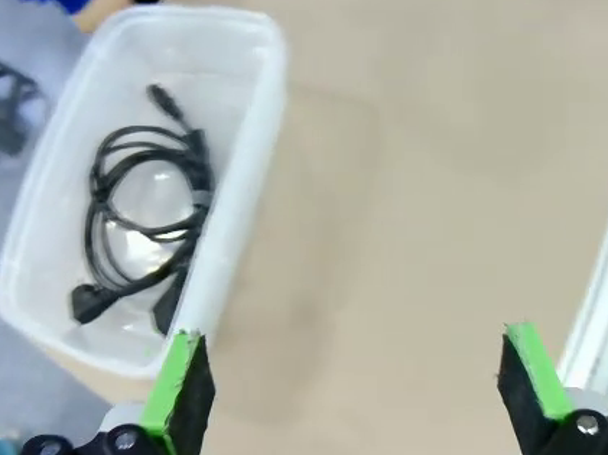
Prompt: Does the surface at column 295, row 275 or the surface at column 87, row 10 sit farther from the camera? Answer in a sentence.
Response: Between the surface at column 87, row 10 and the surface at column 295, row 275, the one that lies farther from the camera is the surface at column 87, row 10.

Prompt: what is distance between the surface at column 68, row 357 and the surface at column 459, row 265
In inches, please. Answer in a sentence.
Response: The actual distance between the surface at column 68, row 357 and the surface at column 459, row 265 is close to 16.7 inches.

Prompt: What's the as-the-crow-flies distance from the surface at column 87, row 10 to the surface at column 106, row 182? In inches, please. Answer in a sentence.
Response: In the real scene, the surface at column 87, row 10 and the surface at column 106, row 182 are separated by 13.9 inches, point to point.

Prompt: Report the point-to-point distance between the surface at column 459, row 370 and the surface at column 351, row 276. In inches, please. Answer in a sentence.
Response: The Euclidean distance from the surface at column 459, row 370 to the surface at column 351, row 276 measures 5.2 inches.

